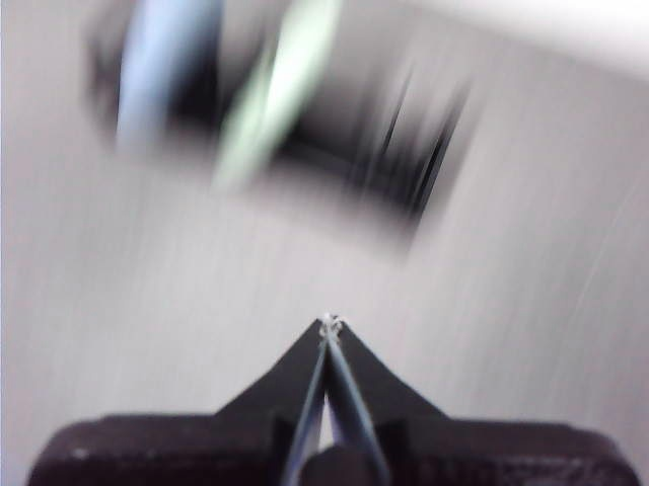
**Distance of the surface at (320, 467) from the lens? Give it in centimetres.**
8.3 centimetres

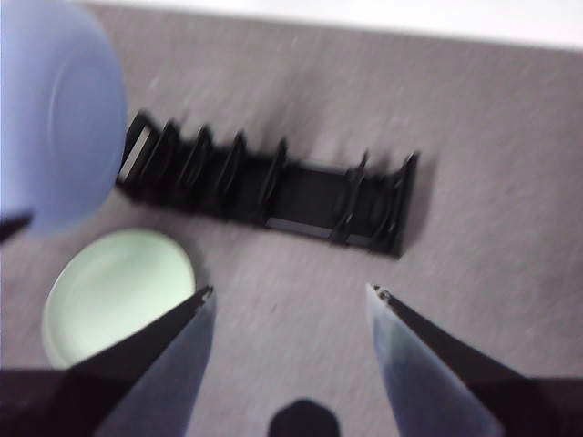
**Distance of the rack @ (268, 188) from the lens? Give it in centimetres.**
56.8 centimetres

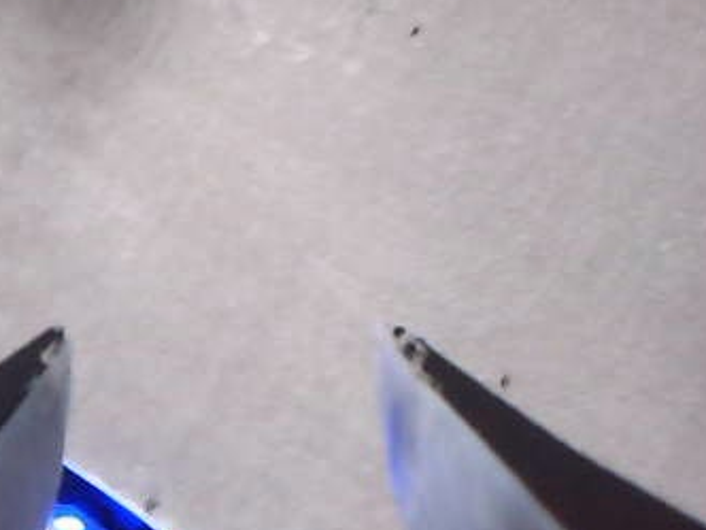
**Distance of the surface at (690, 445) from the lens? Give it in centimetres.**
41.3 centimetres

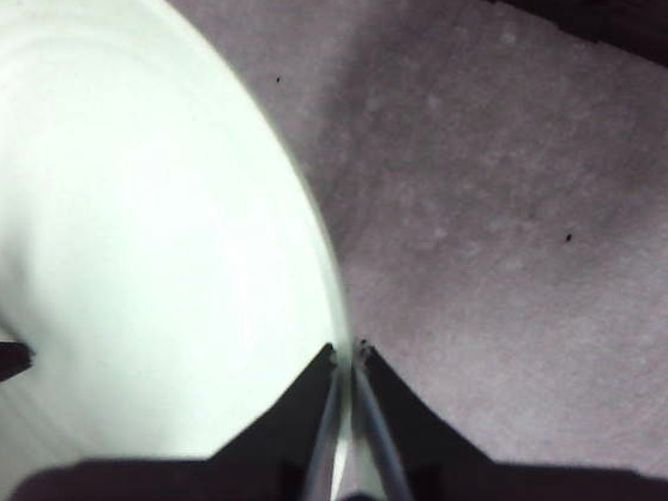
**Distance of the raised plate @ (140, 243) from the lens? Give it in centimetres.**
16.5 centimetres

